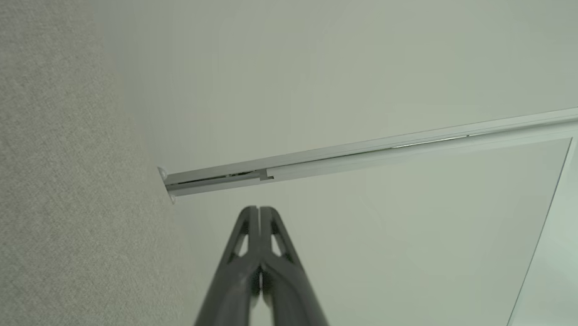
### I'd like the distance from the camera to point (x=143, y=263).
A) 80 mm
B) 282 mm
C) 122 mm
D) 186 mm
B) 282 mm

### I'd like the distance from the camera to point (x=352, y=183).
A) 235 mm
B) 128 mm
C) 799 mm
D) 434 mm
C) 799 mm

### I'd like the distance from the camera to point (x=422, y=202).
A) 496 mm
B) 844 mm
B) 844 mm

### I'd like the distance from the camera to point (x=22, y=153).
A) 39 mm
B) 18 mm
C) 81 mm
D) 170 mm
D) 170 mm

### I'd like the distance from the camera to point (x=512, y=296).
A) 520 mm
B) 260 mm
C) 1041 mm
C) 1041 mm

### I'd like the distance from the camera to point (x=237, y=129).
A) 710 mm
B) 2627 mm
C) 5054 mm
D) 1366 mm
A) 710 mm

